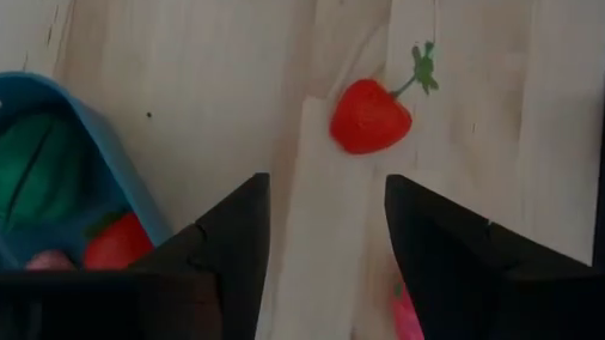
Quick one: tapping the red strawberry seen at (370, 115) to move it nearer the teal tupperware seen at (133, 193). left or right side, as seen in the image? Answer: right
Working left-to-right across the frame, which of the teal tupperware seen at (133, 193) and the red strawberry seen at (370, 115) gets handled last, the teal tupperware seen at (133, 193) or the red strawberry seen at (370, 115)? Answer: the red strawberry
